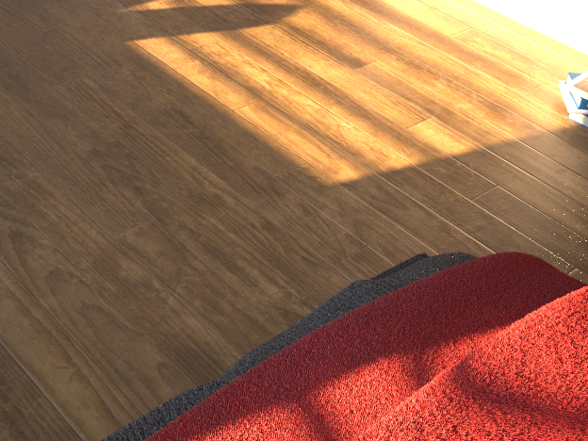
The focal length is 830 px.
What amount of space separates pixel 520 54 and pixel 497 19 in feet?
0.86

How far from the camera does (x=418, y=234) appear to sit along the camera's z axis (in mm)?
2004

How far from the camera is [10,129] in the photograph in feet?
7.32

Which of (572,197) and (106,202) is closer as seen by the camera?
(106,202)

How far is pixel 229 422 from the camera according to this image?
2.95 ft

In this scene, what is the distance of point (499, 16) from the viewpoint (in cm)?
301

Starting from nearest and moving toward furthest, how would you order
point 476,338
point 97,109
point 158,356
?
point 476,338, point 158,356, point 97,109

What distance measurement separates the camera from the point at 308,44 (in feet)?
8.96

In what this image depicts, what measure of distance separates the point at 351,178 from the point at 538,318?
1267mm

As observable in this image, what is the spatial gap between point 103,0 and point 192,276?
1.41 m

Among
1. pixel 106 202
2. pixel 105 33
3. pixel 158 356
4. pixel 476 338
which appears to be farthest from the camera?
pixel 105 33

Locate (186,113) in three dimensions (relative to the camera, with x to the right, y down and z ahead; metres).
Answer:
(-0.30, -0.30, 2.35)

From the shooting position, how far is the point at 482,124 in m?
2.42

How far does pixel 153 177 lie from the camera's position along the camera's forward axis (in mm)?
2109

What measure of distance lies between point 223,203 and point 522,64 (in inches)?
48.9

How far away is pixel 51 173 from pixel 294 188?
0.60 meters

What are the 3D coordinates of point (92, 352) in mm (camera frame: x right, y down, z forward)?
(-394, 260, 1645)

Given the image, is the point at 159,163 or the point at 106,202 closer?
the point at 106,202

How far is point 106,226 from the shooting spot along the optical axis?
76.7 inches

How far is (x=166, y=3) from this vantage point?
2.89 metres

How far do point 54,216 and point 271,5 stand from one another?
4.31 feet

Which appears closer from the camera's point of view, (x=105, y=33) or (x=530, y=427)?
(x=530, y=427)

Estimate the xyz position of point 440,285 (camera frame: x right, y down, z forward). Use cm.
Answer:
(20, 9, 112)
